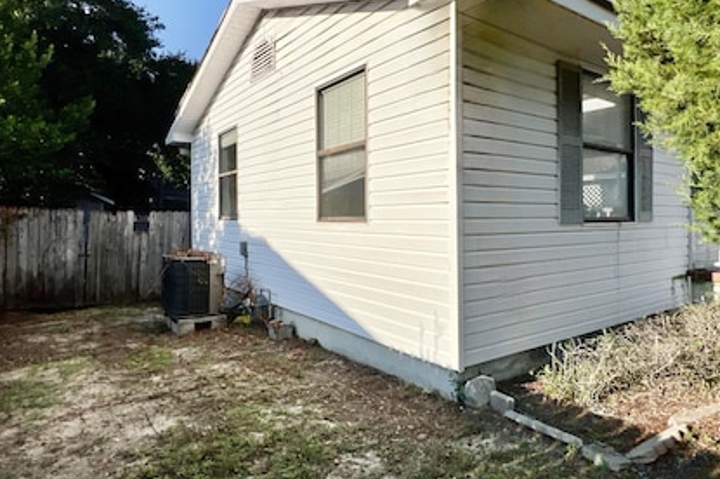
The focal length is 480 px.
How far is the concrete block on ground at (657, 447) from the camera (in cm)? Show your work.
Edges: (628, 463), (689, 428)
True size ≈ 42.5 cm
Size in the image = √((689 − 628)² + (463 − 428)²) = 70 px
Distance = focal length × true size / size in the image = 480 × 42.5 / 70 = 291.4 cm
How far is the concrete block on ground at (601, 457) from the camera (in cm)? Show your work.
Edges: (581, 447), (627, 465)
True size ≈ 29.3 cm
Size in the image = √((627 − 581)² + (465 − 447)²) = 49 px
Distance = focal length × true size / size in the image = 480 × 29.3 / 49 = 287.0 cm
